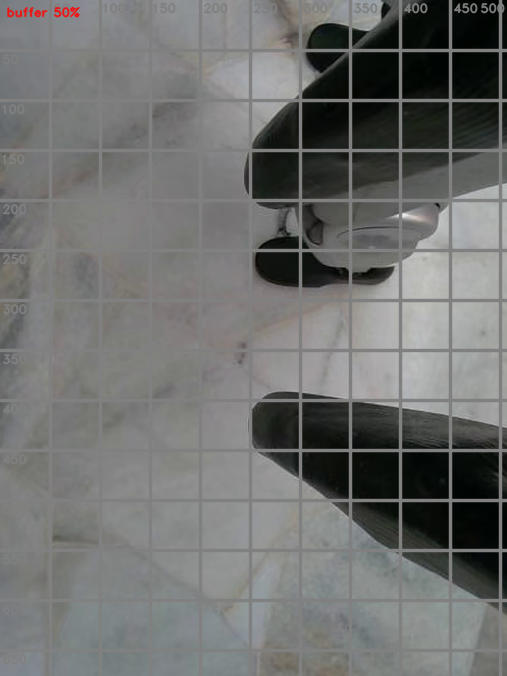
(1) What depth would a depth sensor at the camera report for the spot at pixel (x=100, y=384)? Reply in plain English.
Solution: The camera's distance to the spot at pixel (x=100, y=384) comes out to 64.8cm.
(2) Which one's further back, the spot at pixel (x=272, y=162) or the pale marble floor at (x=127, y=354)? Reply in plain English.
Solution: Depth comparison of the spot at pixel (x=272, y=162) and the pale marble floor at (x=127, y=354): the farther is the pale marble floor at (x=127, y=354).
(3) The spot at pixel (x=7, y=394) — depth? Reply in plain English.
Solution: The spot at pixel (x=7, y=394) sits 64.9cm from the camera.
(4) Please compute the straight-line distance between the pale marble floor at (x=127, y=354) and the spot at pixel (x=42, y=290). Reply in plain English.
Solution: The real-world distance between the pale marble floor at (x=127, y=354) and the spot at pixel (x=42, y=290) is approximately 15.0cm.
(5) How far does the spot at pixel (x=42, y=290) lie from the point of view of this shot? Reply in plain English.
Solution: From where the picture was taken, the spot at pixel (x=42, y=290) is about 64.0cm away.
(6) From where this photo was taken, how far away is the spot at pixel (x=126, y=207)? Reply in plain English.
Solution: The camera sees the spot at pixel (x=126, y=207) at a depth of 63.6cm.
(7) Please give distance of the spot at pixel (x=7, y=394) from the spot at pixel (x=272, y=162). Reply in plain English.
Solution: A string stretched from the spot at pixel (x=7, y=394) to the spot at pixel (x=272, y=162) would measure 67.3cm.
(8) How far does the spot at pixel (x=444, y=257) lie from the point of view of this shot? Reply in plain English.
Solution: The camera's distance to the spot at pixel (x=444, y=257) comes out to 65.4cm.
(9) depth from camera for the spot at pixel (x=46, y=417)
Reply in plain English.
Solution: In camera coordinates, the spot at pixel (x=46, y=417) has a depth of 65.1cm.
